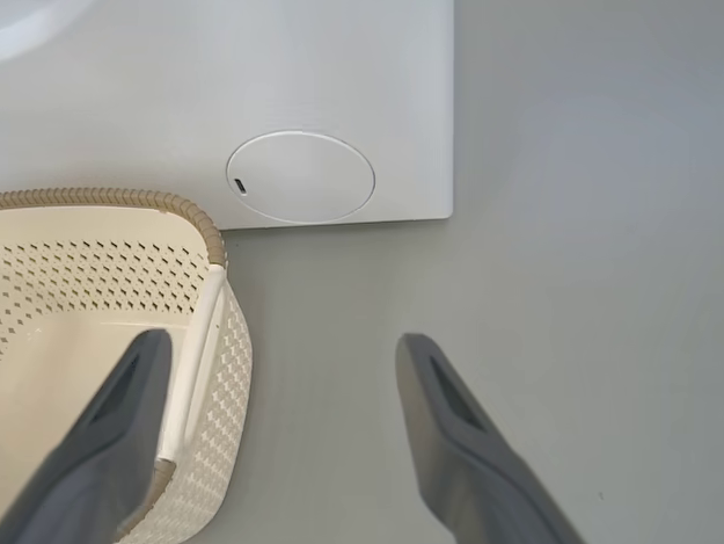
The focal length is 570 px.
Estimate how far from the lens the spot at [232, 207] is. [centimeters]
44.1 cm
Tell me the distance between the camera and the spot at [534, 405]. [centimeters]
39.0 cm
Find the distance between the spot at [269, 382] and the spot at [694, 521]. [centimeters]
26.6 cm
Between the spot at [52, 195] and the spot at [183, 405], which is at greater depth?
the spot at [52, 195]
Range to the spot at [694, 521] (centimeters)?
35.0 cm
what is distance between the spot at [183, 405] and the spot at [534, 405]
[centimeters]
23.1 cm
